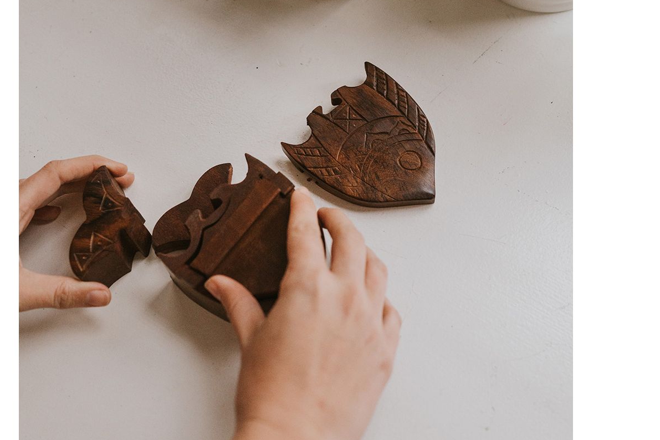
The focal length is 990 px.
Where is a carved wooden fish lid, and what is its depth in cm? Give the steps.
Location: (369, 146)
Opposite edges: (307, 121), (434, 170)
Apparent size = sqrt((434 - 307)**2 + (170 - 121)**2) = 136 px
Actual size ~ 9.1 cm
Depth = focal length * actual size / apparent size = 990 * 9.1 / 136 = 66.2 cm
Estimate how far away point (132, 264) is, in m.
0.65
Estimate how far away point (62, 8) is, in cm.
76.6
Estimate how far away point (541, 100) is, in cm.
68.3
